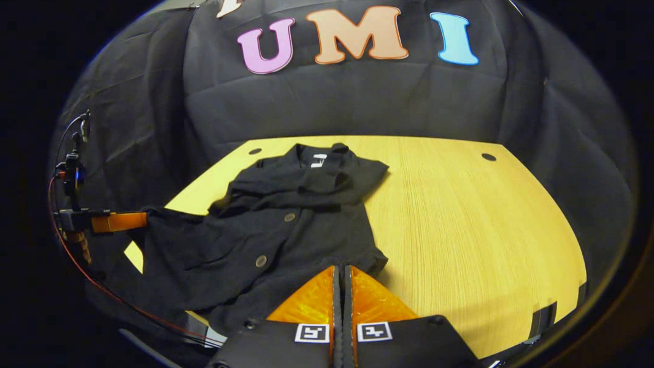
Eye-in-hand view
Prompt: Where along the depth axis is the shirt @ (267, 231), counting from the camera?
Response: 29.8 cm

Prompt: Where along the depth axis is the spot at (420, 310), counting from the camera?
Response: 16.4 cm

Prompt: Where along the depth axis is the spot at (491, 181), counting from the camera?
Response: 38.0 cm

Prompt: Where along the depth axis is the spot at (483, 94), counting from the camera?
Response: 53.9 cm

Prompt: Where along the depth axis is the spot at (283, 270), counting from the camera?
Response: 23.6 cm

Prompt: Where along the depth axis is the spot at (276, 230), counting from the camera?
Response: 29.7 cm

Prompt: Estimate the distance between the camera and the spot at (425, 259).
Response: 22.8 cm

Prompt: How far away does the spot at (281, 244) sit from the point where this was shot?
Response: 26.8 cm

